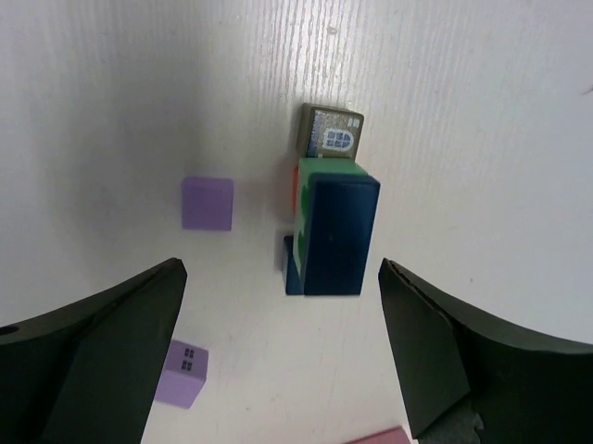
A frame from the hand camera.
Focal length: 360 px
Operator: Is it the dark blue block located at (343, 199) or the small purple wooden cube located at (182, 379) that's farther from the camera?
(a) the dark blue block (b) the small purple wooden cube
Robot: (b)
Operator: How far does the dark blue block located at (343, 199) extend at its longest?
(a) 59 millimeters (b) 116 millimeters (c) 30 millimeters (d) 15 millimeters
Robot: (a)
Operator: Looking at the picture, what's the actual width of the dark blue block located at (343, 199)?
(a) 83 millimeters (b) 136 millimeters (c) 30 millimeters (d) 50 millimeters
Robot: (c)
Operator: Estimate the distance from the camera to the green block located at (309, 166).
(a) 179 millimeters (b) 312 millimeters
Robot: (a)
